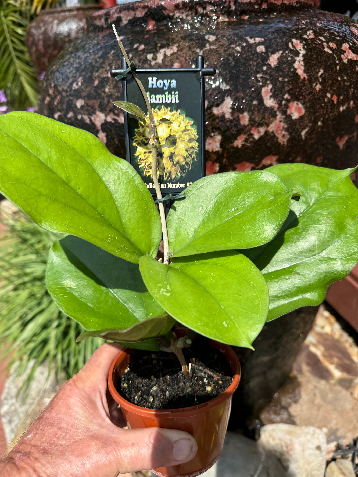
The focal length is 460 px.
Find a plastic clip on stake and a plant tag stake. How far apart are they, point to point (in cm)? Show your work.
Plastic clip on stake: pixel (170, 197), depth ≈ 35.0 cm
Plant tag stake: pixel (174, 136), depth ≈ 38.0 cm
Offset in the image plane ≈ 5.4 cm
Depth offset = 38.0 - 35.0 = 3.0 cm
Straight-line distance = sqrt(offset in the image plane^2 + depth offset^2) = sqrt(5.4^2 + 3.0^2) = 6.2 cm
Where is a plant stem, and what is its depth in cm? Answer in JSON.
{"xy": [153, 150], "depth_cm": 33.4}
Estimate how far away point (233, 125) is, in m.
0.41
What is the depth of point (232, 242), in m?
0.31
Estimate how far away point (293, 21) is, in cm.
42.9
